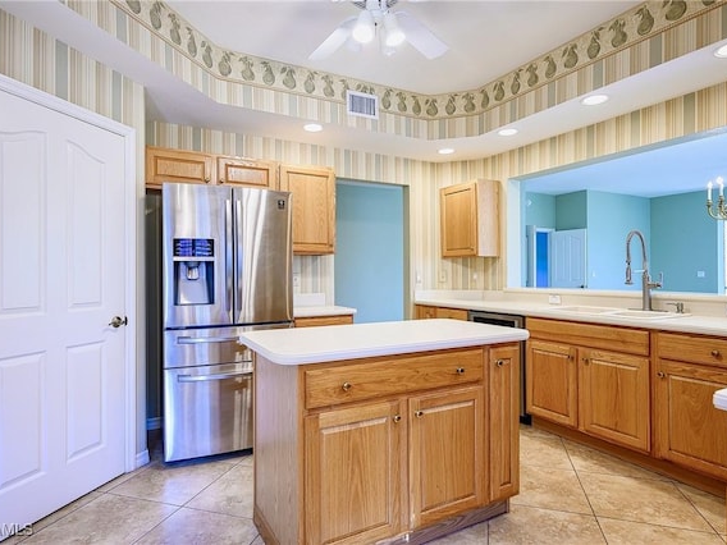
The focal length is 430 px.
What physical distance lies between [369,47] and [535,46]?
43.9 inches

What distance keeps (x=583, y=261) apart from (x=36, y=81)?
24.5 feet

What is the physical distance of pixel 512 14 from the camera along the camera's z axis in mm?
2524

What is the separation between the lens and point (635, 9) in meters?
2.49

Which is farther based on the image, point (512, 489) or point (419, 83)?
point (419, 83)

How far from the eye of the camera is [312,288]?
13.2ft

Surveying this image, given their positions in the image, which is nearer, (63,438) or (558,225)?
(63,438)

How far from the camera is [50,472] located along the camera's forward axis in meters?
2.10

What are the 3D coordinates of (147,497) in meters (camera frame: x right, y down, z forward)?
(-1.15, 1.19, 2.28)

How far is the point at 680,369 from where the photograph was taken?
2.40m

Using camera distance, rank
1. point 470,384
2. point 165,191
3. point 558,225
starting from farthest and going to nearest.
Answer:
point 558,225 → point 165,191 → point 470,384

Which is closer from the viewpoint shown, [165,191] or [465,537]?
[465,537]

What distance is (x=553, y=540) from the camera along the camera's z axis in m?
1.93

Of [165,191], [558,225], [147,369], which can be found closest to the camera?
[165,191]

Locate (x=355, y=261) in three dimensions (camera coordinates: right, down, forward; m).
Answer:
(-0.11, -0.14, 5.57)

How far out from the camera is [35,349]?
2.04 metres

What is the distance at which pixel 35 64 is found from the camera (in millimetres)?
2062

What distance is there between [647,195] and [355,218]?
5.69 meters

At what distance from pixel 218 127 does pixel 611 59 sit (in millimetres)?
2812

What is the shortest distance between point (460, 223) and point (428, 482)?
293 cm

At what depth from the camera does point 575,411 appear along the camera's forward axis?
2.96 meters

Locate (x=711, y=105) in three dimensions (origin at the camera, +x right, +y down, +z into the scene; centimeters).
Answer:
(214, -103, 271)

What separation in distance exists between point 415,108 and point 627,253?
80.2 inches
